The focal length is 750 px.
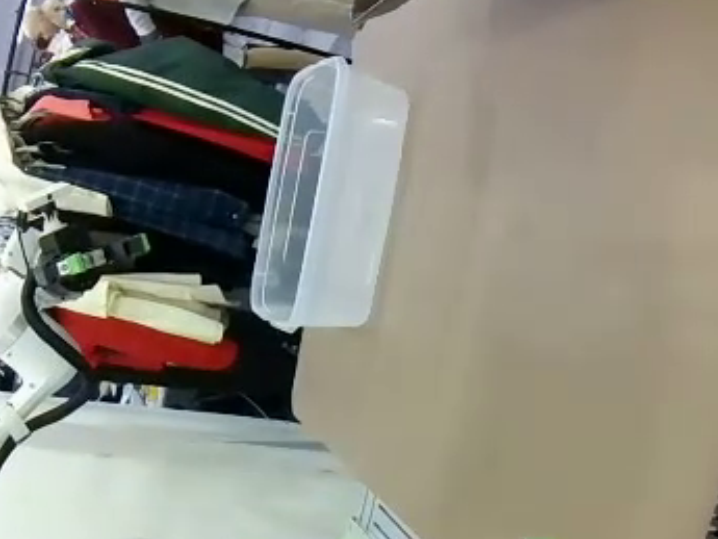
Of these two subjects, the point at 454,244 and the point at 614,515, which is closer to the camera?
the point at 614,515

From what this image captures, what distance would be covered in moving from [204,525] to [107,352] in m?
0.551

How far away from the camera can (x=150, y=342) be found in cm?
203.5

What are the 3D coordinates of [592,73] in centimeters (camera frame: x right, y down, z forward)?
(18.8, -16.0, 57.6)

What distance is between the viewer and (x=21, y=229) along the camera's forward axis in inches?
38.04

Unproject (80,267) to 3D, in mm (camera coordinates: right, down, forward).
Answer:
(-357, -8, 923)

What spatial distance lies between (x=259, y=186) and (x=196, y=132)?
22.3 cm

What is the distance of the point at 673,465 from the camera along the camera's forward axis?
0.429 meters

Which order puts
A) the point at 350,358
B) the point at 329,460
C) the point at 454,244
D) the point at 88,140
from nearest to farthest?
the point at 454,244 → the point at 350,358 → the point at 88,140 → the point at 329,460

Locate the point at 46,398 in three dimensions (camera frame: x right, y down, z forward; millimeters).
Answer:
(-430, 172, 965)

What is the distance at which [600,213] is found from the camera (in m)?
0.544

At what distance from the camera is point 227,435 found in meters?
2.095

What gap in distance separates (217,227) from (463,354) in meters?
1.344

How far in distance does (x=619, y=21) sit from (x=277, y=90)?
149.4 cm

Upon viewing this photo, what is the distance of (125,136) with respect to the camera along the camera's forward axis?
181.5cm

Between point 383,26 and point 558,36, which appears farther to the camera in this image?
point 383,26

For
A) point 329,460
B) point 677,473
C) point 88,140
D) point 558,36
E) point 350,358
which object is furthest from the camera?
point 329,460

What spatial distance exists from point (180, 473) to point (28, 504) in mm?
423

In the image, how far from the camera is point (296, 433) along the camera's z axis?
2.276 meters

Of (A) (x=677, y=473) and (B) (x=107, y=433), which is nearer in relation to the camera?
(A) (x=677, y=473)

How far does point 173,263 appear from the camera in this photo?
1.971 meters

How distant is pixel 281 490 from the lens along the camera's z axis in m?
2.041

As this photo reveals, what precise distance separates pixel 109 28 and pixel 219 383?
1.681 metres
